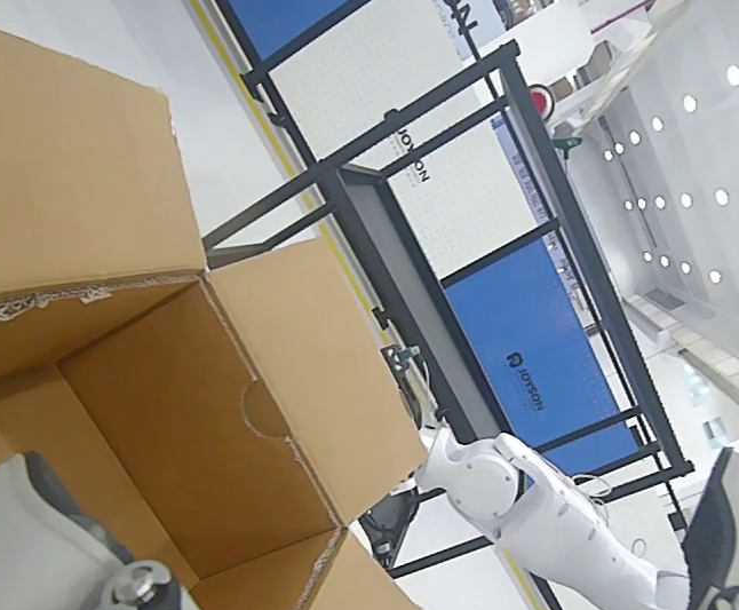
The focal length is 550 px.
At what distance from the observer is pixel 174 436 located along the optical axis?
1.452 feet

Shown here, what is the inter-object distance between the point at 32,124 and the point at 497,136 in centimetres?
287.2

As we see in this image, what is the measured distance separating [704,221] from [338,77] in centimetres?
514.6

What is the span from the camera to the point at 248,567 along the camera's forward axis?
43.7cm

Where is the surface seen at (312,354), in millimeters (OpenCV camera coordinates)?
(-47, 41, 472)

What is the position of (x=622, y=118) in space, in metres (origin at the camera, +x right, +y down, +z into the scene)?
(2.946, -2.188, 6.566)

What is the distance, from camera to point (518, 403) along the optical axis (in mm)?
3128

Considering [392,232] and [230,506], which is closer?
[230,506]

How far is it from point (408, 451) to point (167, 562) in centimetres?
23.5

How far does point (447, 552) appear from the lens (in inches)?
44.32

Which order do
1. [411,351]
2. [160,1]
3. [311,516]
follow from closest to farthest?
1. [311,516]
2. [411,351]
3. [160,1]

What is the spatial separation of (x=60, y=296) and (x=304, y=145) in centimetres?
299.2

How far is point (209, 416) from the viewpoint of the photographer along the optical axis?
0.434 meters

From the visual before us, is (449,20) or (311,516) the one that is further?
(449,20)

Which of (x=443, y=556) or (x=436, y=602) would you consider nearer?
(x=443, y=556)

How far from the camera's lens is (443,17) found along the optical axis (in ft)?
9.657

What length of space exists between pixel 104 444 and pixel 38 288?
228mm

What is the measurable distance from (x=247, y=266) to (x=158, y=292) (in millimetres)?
81

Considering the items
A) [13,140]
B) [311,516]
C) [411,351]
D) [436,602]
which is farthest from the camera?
[436,602]

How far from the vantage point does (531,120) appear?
89.6 centimetres

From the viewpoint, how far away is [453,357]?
47.53 inches

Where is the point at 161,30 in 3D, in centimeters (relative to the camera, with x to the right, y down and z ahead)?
(-83.9, -110.7, 261.5)

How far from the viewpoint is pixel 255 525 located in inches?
17.16
